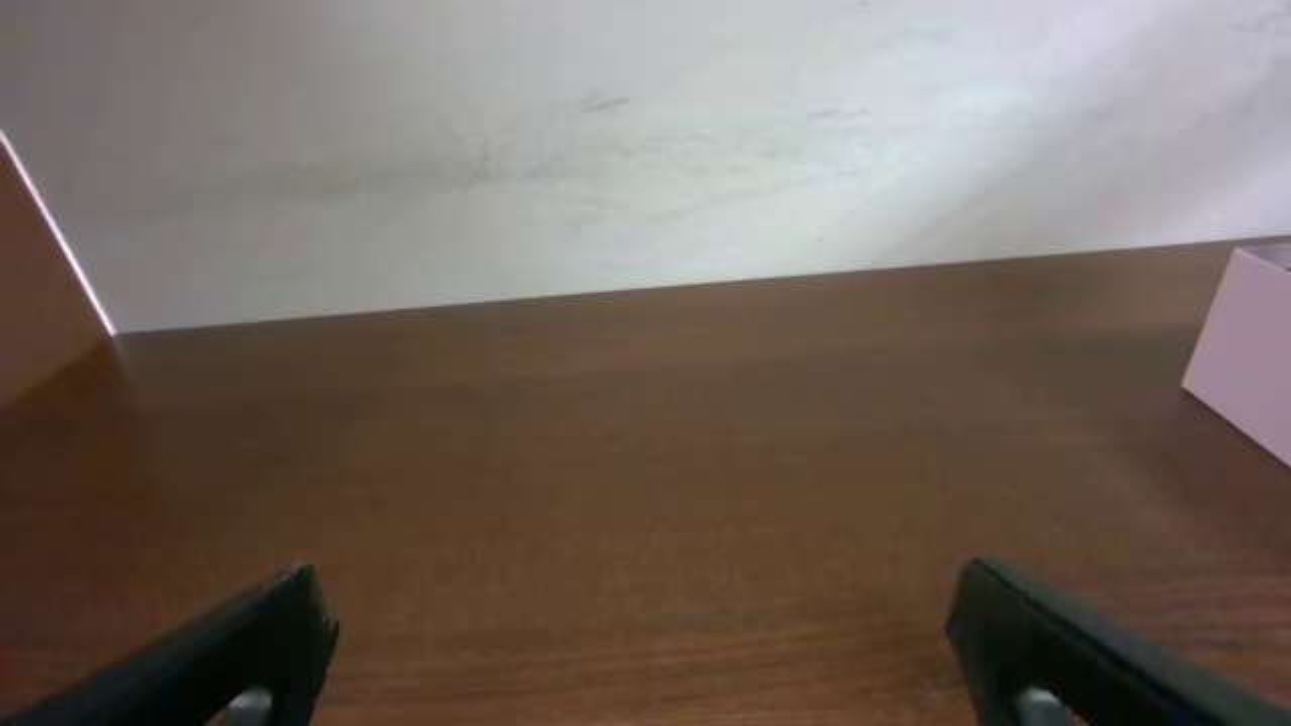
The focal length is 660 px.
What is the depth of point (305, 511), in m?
0.388
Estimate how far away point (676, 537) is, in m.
0.343
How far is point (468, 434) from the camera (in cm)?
44.5
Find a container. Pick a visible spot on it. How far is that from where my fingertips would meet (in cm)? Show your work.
Where the fingertips would meet: at (642, 596), depth ≈ 9.5 cm
Container: at (1249, 347), depth ≈ 36.4 cm
Forward = object depth - fingertip depth = 36.4 - 9.5 = 26.9 cm
Right of the fingertips ≈ 33.8 cm
Down from the fingertips ≈ -4.3 cm
Distance = √(forward² + right² + down²) = √(26.9² + 33.8² + (-4.3)²) = 43.4 cm
